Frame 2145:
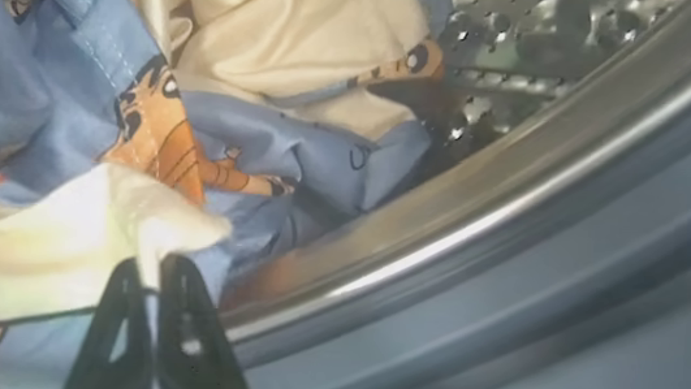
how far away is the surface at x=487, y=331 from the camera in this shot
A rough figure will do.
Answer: Approximately 149 mm.
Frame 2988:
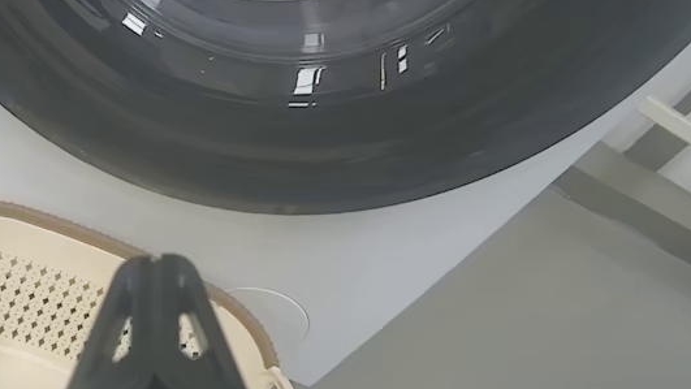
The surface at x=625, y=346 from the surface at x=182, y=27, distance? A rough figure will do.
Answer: Approximately 1115 mm.
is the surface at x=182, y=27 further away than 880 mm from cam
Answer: No.
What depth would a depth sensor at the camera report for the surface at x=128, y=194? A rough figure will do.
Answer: Approximately 485 mm.
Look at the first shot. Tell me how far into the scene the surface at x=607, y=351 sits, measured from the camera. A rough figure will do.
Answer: Approximately 140 mm.
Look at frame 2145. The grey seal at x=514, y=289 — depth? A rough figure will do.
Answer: Approximately 151 mm.
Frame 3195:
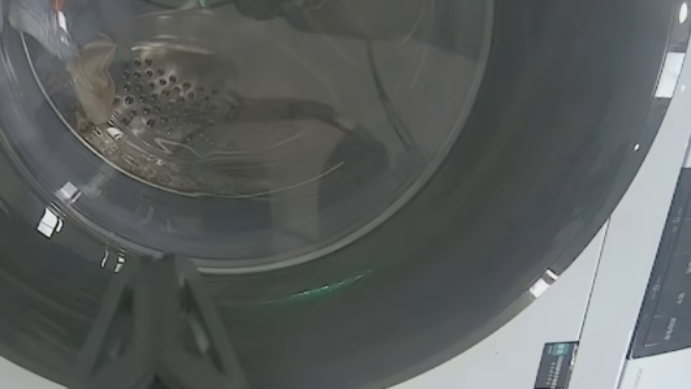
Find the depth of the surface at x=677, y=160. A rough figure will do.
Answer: Approximately 457 mm.
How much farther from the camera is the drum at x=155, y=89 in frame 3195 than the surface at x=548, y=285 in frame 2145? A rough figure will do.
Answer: 245 mm.
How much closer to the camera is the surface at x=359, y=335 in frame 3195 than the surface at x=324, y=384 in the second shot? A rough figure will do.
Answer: 324 mm.
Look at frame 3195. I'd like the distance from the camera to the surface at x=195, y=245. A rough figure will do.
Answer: Approximately 421 mm.
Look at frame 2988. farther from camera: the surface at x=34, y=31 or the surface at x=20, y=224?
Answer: The surface at x=20, y=224.
